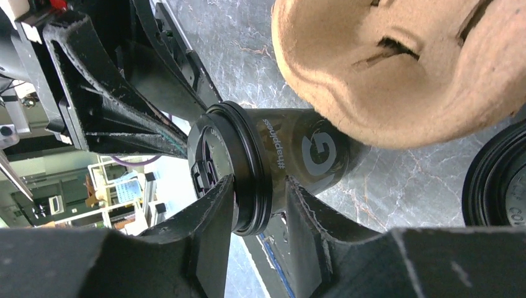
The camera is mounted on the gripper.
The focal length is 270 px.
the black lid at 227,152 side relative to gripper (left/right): Left.
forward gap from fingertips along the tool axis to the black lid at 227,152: 1.3 centimetres.
